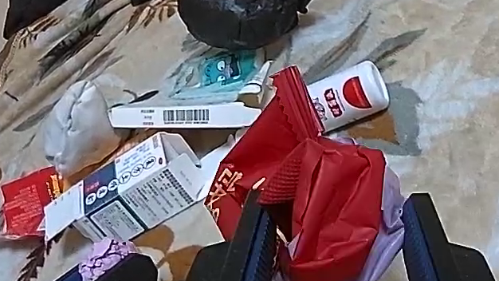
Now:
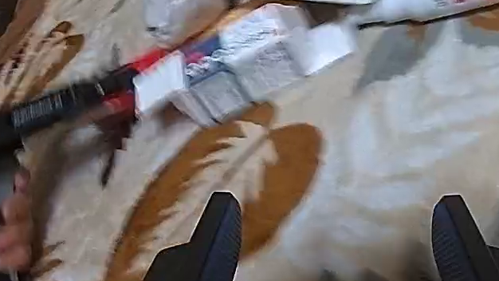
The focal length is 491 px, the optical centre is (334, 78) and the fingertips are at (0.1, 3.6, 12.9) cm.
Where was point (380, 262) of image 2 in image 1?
out of view
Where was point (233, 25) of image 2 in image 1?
[126, 155]
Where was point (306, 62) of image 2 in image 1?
[195, 188]
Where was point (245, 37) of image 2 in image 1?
[135, 166]
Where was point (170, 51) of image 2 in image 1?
[73, 181]
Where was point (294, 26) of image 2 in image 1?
[179, 154]
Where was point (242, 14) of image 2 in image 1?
[134, 145]
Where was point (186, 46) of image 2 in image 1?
[86, 177]
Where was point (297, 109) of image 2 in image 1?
[190, 233]
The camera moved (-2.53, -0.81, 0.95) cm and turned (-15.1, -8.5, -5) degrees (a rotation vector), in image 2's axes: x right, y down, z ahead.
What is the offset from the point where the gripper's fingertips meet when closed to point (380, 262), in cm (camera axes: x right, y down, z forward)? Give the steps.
Same point in image 1: out of view, so can't triangulate
Depth ≈ 19.9 cm
Right of the camera ≈ 2.0 cm
Down from the camera ≈ 7.9 cm
Offset = (right, down, depth) - fingertips = (2.0, 7.9, 19.9) - (0.1, 3.6, 12.9) = (1.9, 4.3, 7.0) cm
Would the fingertips close on that exact spot? no
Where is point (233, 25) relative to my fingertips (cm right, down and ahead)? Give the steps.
Same point in image 1: (126, 155)
Lens distortion: too large to triangulate
Depth ≈ 30.9 cm
Right of the camera ≈ -6.5 cm
Down from the camera ≈ -3.4 cm
Offset = (right, down, depth) - fingertips = (-6.5, -3.4, 30.9) - (0.1, 3.6, 12.9) = (-6.6, -7.0, 18.0) cm
Would the fingertips close on that exact spot? no
